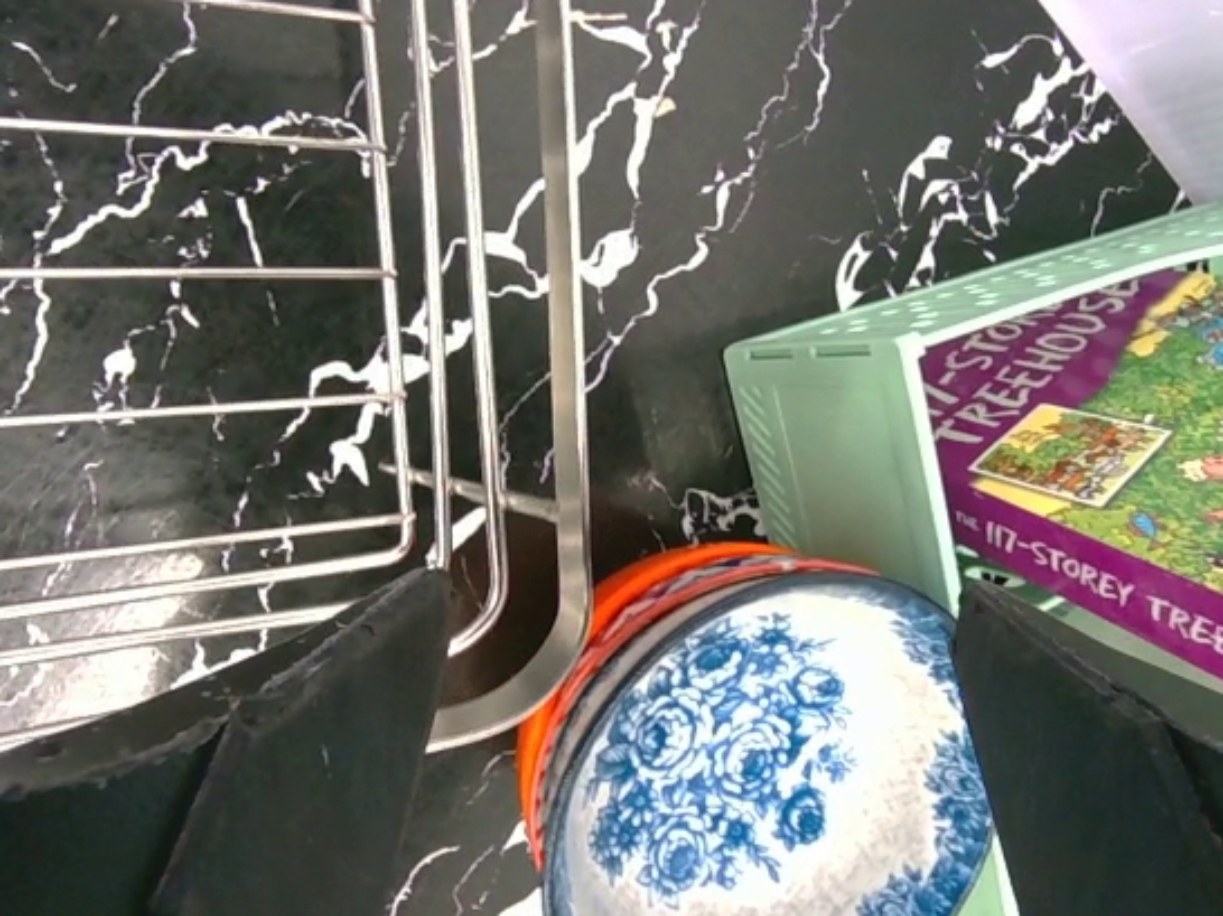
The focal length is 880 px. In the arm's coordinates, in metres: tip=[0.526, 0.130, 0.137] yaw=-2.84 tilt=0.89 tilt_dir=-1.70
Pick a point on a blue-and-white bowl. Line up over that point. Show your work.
Blue-and-white bowl: at (769, 836)
Where the gripper would land: (508, 523)
Error right in the image ≈ 0.059 m
Error up in the image ≈ -0.087 m
Image right, in the arm's axes = (cos(yaw), sin(yaw)) = (cos(-2.84), sin(-2.84)) = (-0.955, -0.297)
Image up, in the arm's axes = (-sin(yaw), cos(yaw)) = (0.297, -0.955)
Move = error right × image right + error up × image up = 0.059 × (-0.955, -0.297) + (-0.087) × (0.297, -0.955) = (-0.082, 0.066) m
Goal = tip + move = (0.526, 0.130) + (-0.082, 0.066) = (0.444, 0.196) m
Distance to move = √((-0.082)² + 0.066²) = 0.105 m
Already lined up (within 0.02 m)? 0.105 ≥ 0.02, so no
